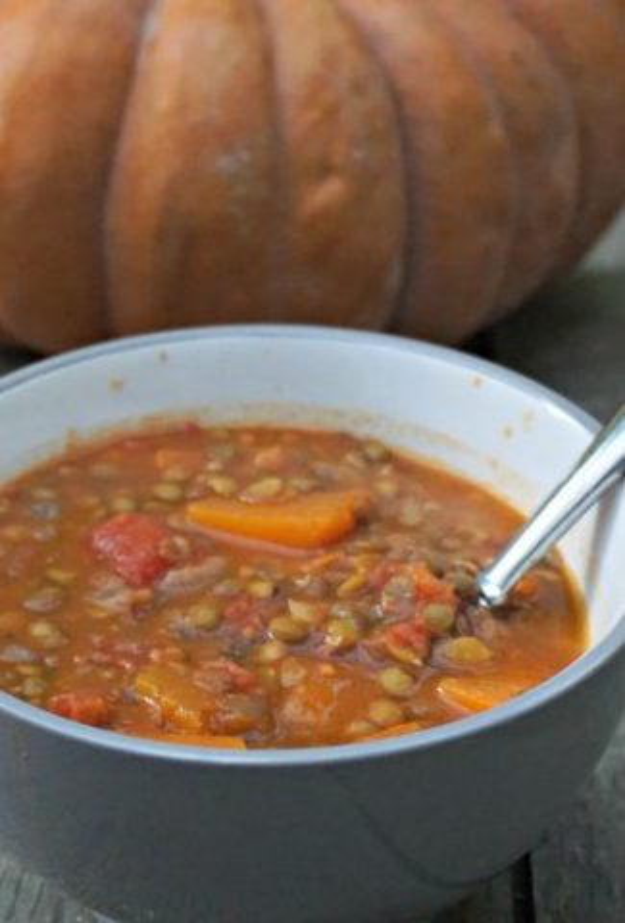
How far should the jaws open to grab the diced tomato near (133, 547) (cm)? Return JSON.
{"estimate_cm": 1.7}
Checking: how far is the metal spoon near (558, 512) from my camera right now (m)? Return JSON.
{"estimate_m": 0.586}
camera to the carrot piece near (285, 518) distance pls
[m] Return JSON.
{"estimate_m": 0.602}
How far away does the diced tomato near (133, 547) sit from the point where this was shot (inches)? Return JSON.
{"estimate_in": 23.2}
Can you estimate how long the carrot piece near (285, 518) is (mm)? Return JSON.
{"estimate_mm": 36}
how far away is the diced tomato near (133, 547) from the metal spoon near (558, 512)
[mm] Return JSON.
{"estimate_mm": 88}
